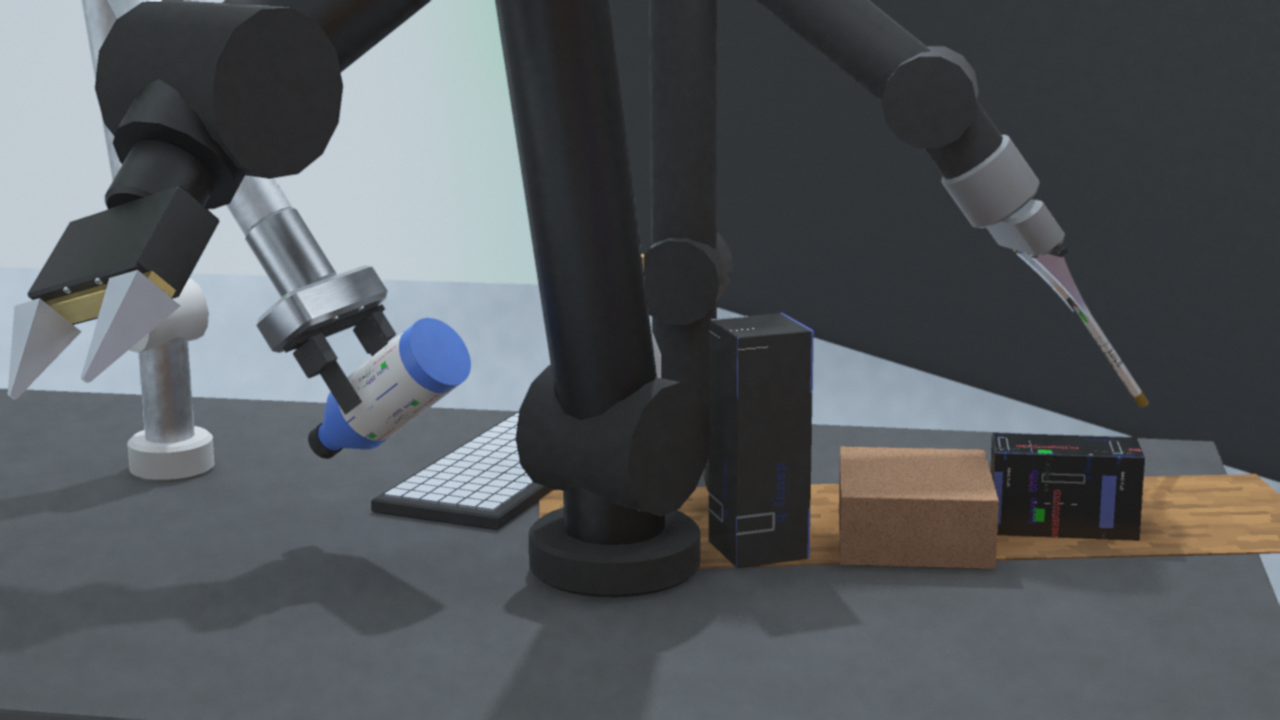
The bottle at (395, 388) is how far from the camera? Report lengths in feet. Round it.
5 feet
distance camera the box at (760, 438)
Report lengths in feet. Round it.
5 feet
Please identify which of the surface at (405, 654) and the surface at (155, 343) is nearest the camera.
the surface at (405, 654)
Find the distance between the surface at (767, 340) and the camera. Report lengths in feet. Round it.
5 feet
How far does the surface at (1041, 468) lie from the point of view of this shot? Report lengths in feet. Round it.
5 feet
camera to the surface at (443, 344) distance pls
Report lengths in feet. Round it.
5 feet
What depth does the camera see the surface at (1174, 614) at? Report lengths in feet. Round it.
5 feet
